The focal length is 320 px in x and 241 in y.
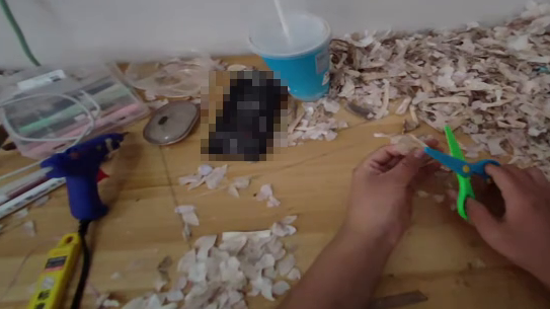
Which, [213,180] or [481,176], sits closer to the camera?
[481,176]

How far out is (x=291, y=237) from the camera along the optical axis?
1.285 feet

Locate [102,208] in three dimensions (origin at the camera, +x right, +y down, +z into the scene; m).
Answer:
(-0.191, 0.073, 0.463)

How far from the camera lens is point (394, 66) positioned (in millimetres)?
434

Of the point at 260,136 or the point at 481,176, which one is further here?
the point at 260,136

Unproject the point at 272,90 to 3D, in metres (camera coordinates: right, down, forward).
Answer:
(-0.005, -0.123, 0.461)

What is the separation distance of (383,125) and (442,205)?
14.5 cm

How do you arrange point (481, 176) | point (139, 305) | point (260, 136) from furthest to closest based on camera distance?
point (260, 136)
point (139, 305)
point (481, 176)

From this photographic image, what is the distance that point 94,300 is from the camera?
0.42 meters

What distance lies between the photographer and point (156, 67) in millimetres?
555

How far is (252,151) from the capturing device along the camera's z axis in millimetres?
487

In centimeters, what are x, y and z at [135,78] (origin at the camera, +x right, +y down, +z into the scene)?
(-21.7, -16.5, 55.1)

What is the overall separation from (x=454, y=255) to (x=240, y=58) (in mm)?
469

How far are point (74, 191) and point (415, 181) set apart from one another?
14.94 inches

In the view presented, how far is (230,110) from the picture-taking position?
47.3cm

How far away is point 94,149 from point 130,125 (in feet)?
0.30

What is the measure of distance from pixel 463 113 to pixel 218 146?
342mm

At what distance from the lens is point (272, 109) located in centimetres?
47.0

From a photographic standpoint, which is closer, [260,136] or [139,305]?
[139,305]

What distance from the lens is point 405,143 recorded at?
0.32 m

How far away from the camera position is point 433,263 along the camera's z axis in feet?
1.11

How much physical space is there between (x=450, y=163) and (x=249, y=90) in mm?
296

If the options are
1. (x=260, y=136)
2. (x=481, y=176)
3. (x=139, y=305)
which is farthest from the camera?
(x=260, y=136)
